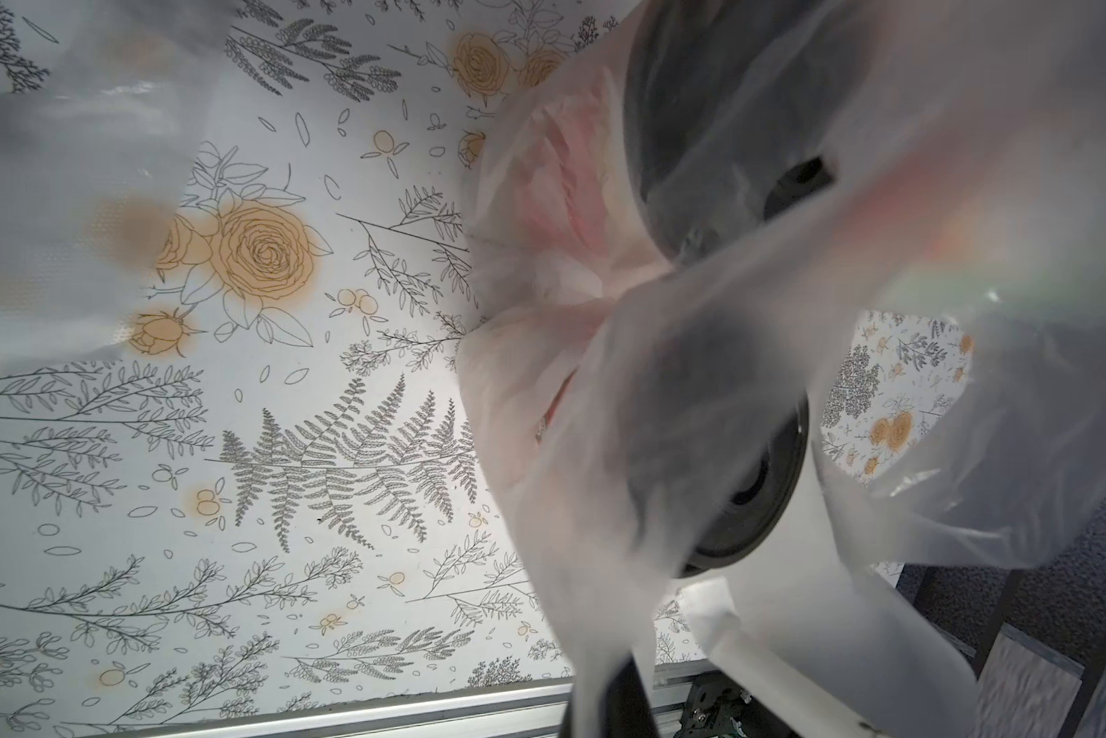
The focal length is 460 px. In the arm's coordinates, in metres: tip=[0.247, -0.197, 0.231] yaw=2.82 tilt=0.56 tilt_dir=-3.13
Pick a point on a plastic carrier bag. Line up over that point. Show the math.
Plastic carrier bag: pixel (66, 162)
Going straight down, the gripper lands at: (414, 401)
Offset right in the picture ≈ -0.119 m
Offset up in the picture ≈ 0.110 m
Picture right, in the arm's axes = (cos(yaw), sin(yaw)) = (cos(2.82), sin(2.82)) = (-0.949, 0.316)
Picture up, in the arm's axes = (-sin(yaw), cos(yaw)) = (-0.316, -0.949)
Move = offset right × picture right + offset up × picture up = -0.119 × (-0.949, 0.316) + 0.110 × (-0.316, -0.949) = (0.078, -0.142) m
Target = tip + move = (0.247, -0.197) + (0.078, -0.142) = (0.325, -0.339) m
Distance to move = √(0.078² + (-0.142)²) = 0.162 m
Lined up to begin with (within 0.02 m)? 0.162 ≥ 0.02, so no
